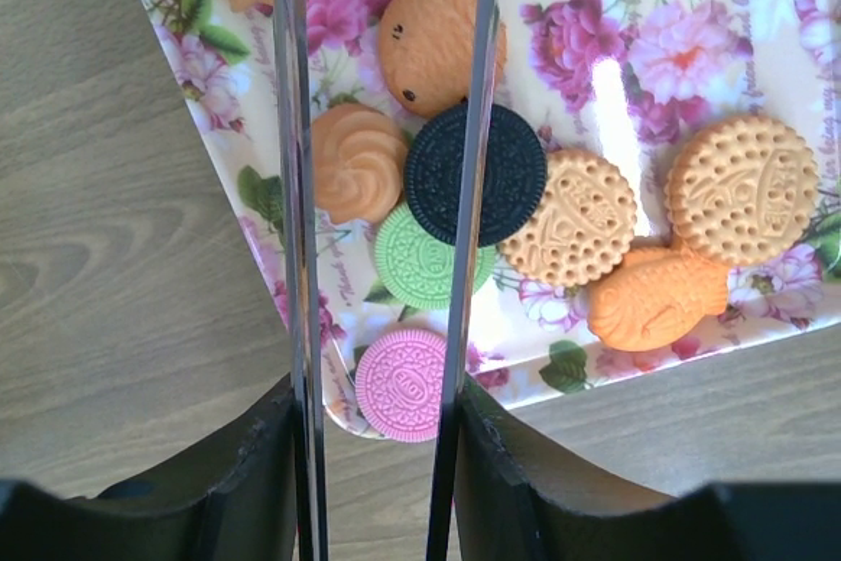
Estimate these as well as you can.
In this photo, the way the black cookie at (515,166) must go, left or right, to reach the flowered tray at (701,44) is right.
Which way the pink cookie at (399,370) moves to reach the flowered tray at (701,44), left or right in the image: right.
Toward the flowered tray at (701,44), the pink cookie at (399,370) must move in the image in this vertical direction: up.
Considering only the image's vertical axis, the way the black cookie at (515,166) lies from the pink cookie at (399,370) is up.
